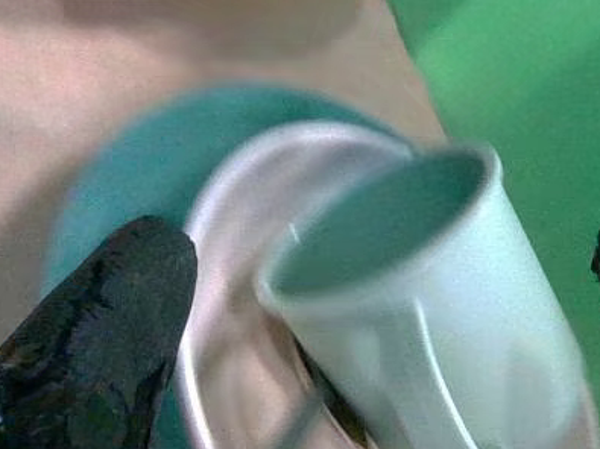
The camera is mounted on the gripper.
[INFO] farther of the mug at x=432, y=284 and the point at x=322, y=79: the point at x=322, y=79
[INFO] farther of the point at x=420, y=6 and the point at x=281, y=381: the point at x=420, y=6
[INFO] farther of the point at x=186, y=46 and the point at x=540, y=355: the point at x=186, y=46
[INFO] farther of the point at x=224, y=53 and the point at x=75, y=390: the point at x=224, y=53
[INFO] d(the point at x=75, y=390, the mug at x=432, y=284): 0.092 meters
